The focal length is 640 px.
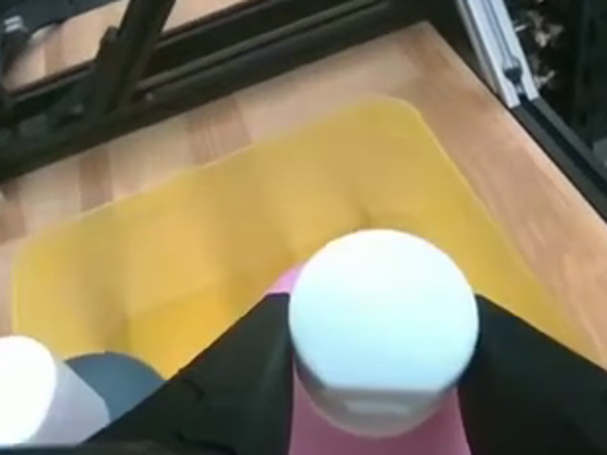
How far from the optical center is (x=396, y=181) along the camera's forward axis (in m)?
0.321

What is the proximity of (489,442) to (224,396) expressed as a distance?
0.141 ft

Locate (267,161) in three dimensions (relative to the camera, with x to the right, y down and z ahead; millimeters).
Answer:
(-17, -33, 314)

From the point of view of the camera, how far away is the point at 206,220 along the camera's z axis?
32.1cm

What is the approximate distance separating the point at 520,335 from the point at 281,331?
0.033 meters

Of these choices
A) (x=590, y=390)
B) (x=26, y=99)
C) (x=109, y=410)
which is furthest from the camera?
(x=26, y=99)

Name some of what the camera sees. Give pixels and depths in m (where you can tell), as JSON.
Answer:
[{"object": "pink paint bottle", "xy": [374, 434]}, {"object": "white cap", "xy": [382, 307], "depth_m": 0.092}]

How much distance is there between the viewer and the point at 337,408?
92mm

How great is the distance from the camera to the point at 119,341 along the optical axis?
1.050ft

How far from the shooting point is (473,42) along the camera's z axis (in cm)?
36.5

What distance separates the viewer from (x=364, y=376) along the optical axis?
3.49 inches

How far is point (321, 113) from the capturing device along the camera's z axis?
39.1cm

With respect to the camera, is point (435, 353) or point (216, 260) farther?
point (216, 260)

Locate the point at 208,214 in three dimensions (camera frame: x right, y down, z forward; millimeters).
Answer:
(-46, -7, 319)

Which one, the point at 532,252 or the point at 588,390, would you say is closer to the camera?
the point at 588,390

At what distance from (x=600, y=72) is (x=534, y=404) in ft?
1.541

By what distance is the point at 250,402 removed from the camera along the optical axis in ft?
0.225

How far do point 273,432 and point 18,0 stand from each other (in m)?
2.325
